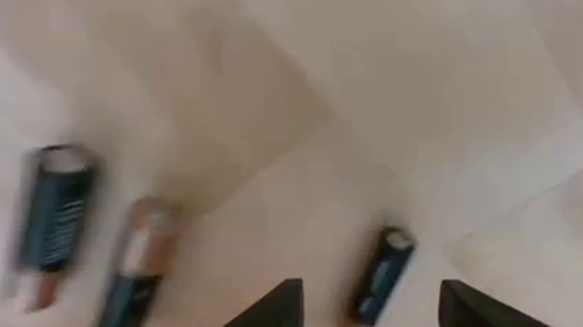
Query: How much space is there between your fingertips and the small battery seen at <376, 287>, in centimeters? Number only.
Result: 2.2
